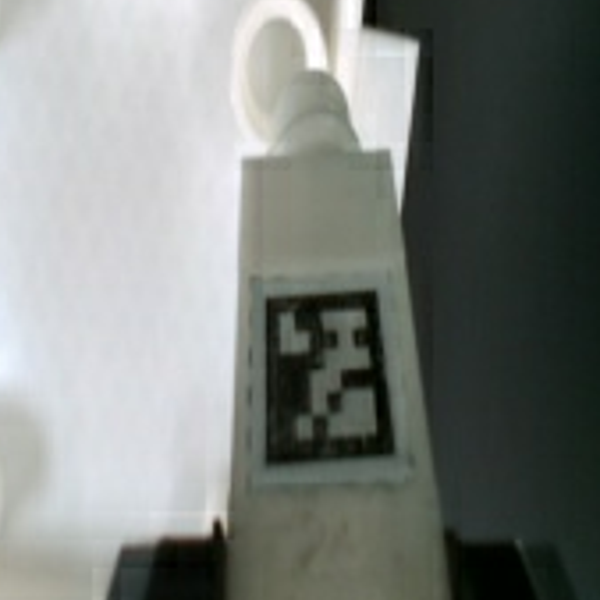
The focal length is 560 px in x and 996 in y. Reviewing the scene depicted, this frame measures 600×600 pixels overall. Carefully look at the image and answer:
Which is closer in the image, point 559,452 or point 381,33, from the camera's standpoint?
point 381,33

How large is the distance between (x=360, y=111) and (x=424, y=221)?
0.043 meters

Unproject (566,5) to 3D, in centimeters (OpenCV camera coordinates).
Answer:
(10.3, -6.4, 21.7)

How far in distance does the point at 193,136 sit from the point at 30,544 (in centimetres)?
11.9

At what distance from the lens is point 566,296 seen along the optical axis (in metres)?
0.240

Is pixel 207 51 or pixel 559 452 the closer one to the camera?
pixel 207 51

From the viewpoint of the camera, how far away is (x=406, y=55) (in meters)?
0.200

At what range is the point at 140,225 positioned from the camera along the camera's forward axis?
0.214 metres

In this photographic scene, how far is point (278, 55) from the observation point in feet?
0.674

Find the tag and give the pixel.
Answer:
[328,374]

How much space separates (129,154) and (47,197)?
3.2 cm

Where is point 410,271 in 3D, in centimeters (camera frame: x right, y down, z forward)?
(4.5, -0.7, 23.1)

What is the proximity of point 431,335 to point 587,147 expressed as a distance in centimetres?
7.6

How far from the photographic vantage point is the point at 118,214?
213 millimetres

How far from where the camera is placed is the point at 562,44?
0.721 feet

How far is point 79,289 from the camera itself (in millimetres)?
216

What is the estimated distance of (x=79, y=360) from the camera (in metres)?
0.222
